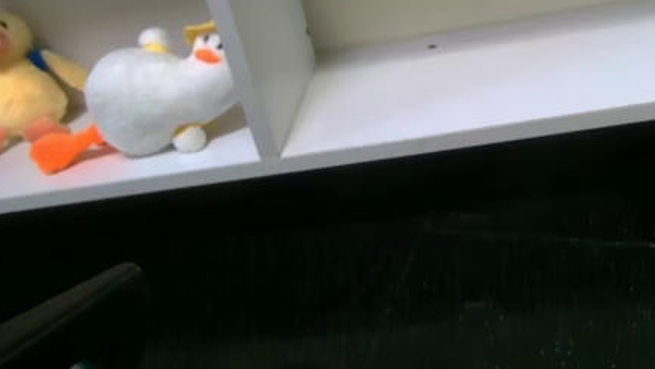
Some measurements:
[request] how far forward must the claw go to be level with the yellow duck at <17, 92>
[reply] 302 millimetres or so.
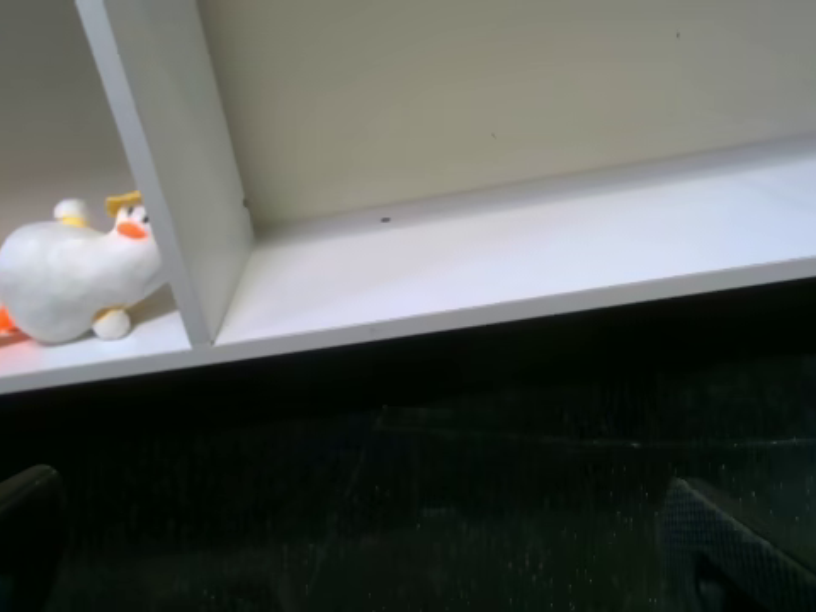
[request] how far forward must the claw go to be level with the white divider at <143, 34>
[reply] 242 millimetres or so.
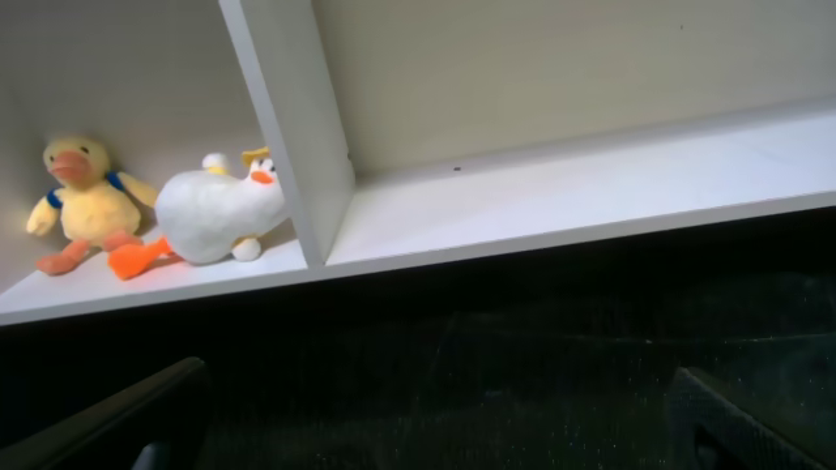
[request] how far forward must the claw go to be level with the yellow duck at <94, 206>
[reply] 303 millimetres or so.
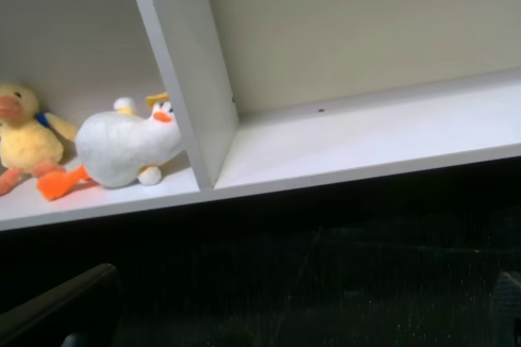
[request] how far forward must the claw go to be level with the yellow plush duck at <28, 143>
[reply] 302 millimetres or so.
